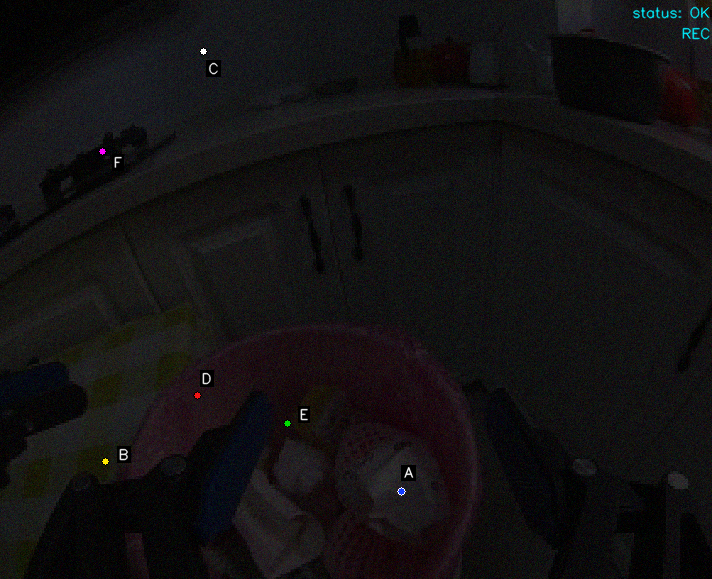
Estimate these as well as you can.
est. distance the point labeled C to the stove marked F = 45.4 cm.
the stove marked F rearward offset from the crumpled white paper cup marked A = 31.8 cm.
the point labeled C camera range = 72.9 cm.
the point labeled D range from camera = 25.8 cm.
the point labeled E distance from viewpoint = 32.4 cm.
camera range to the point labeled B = 26.5 cm.
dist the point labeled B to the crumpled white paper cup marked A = 31.1 cm.
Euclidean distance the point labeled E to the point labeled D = 10.2 cm.
